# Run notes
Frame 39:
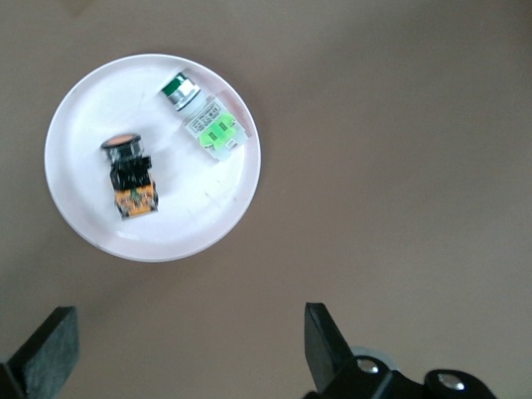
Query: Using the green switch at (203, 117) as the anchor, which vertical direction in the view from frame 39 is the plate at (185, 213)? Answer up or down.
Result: Down.
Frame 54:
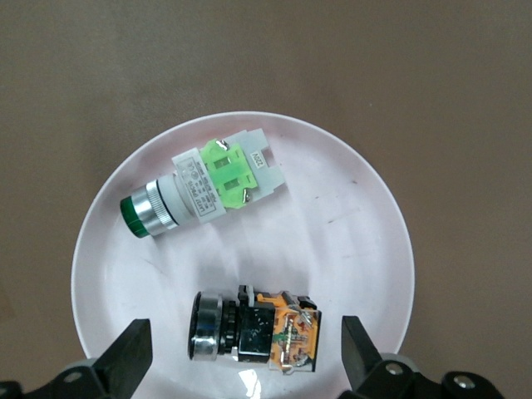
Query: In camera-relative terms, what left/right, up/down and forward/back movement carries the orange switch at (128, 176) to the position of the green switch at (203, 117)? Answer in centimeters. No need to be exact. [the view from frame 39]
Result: 6 cm to the right / 5 cm up / 0 cm back.
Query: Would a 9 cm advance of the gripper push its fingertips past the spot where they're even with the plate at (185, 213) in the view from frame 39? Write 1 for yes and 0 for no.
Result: 0
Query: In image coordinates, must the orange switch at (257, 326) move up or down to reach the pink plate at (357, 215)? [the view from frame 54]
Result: Up.
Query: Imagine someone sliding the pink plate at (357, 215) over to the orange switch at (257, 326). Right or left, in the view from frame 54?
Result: Left.
